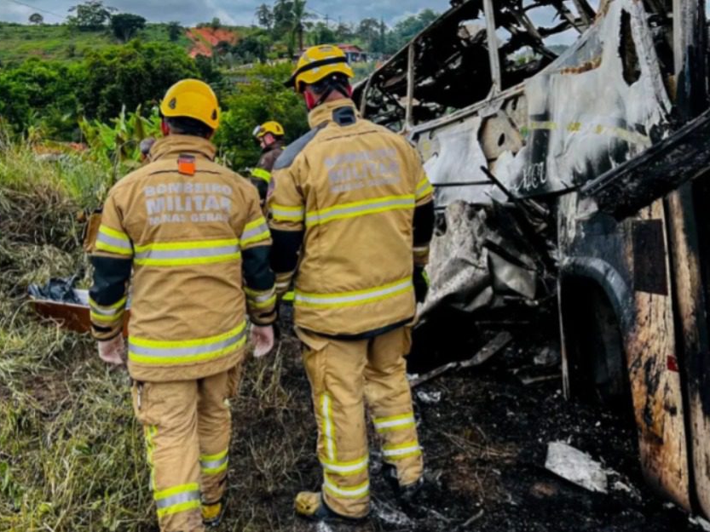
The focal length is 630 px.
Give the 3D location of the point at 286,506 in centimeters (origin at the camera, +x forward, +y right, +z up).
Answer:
(263, -29, -101)

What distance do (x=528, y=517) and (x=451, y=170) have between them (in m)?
2.52

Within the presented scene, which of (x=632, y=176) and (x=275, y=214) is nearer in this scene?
(x=632, y=176)

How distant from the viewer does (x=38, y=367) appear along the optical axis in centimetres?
422

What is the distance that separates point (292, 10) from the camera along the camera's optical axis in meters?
55.9

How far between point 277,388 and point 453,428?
41.2 inches

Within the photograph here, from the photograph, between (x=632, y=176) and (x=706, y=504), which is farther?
(x=706, y=504)

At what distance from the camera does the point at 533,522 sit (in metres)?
2.44

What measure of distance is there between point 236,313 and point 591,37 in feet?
6.11

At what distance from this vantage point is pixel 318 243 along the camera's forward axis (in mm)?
2408

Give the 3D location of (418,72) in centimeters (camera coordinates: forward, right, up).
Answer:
(599, 60, 185)

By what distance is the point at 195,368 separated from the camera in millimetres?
2245

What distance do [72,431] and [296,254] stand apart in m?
1.60

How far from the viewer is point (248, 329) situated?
4.68 m

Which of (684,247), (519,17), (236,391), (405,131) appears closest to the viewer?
(684,247)

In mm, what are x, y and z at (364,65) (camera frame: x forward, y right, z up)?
(58091, 851, 18681)

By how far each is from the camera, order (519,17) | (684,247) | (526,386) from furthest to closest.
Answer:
(519,17), (526,386), (684,247)

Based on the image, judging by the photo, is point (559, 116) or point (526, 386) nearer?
point (559, 116)

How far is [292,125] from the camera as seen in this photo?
25.4m

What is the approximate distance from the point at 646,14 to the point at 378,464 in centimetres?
217

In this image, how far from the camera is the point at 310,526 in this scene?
2481 mm

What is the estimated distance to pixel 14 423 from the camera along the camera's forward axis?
124 inches

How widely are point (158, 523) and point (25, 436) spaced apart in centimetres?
112
